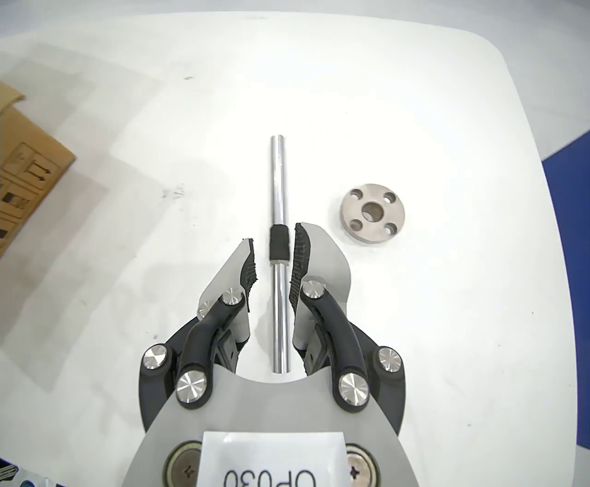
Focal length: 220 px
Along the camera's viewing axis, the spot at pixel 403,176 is 230 millimeters out.
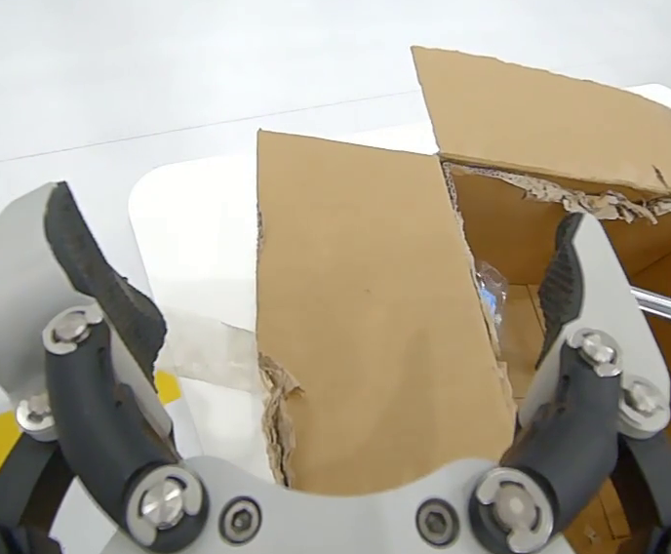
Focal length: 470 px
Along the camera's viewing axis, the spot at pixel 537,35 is 2116 millimeters out.
